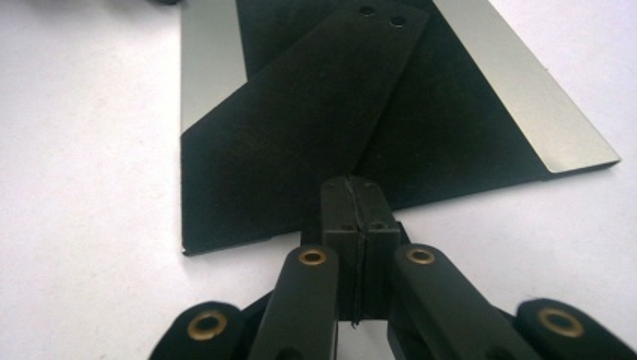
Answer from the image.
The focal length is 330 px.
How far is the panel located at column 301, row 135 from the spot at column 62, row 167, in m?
0.096 m.
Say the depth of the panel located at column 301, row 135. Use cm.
11.8 cm.
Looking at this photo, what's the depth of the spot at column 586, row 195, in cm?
12.0 cm.
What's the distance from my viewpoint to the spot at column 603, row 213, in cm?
11.6 cm.
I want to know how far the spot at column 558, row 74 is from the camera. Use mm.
151 mm.
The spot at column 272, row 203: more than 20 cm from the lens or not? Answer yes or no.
No.
